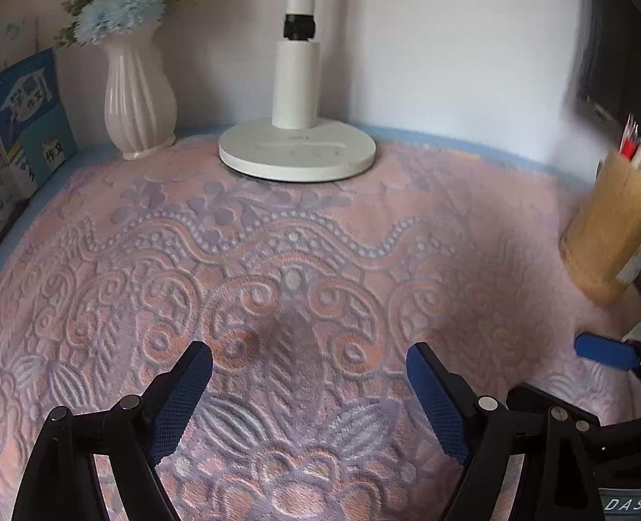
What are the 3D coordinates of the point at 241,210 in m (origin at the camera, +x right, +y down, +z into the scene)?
(-0.056, -0.036, 0.194)

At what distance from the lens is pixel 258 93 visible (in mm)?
318

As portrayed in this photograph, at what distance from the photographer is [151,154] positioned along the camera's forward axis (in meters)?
0.26

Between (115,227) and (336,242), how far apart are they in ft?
0.55

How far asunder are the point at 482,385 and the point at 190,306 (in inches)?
6.42

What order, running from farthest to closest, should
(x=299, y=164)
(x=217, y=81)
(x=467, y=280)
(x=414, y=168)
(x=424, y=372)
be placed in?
(x=217, y=81) → (x=414, y=168) → (x=299, y=164) → (x=467, y=280) → (x=424, y=372)

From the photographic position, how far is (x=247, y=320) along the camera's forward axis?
0.14m

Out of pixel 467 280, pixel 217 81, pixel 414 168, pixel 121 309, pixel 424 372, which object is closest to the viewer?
pixel 424 372

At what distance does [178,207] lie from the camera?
0.626ft

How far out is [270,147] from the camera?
237 mm

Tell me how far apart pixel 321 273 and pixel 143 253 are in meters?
0.12

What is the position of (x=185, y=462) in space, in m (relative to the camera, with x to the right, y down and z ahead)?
(-0.057, 0.087, 0.086)

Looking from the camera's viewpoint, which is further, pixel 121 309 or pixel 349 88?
pixel 349 88

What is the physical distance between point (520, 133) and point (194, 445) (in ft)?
1.81

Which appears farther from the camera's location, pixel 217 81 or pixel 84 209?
pixel 217 81

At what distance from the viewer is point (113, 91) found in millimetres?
203

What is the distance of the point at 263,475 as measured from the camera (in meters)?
0.09

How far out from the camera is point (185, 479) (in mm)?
81

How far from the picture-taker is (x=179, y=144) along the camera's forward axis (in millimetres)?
283

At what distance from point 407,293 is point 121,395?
166 millimetres

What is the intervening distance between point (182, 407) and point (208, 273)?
0.09 m

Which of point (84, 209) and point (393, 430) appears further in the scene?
point (84, 209)

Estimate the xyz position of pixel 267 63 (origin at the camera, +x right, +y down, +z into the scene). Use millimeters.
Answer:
(-64, -251, 287)
